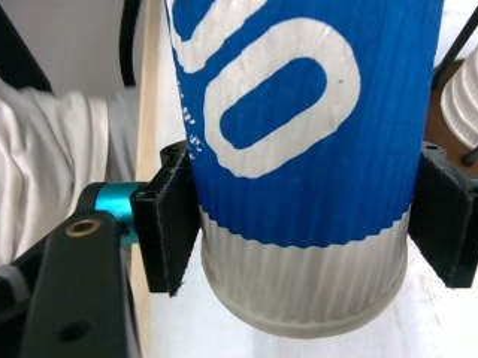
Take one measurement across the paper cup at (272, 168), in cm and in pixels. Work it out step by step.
Real size ≈ 5.3 cm
Endpoints: (193, 168), (417, 168)
Size in the image = 417 − 193 = 224 px
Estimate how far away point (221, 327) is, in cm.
18.4
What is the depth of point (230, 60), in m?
0.060
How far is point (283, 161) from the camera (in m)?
0.066
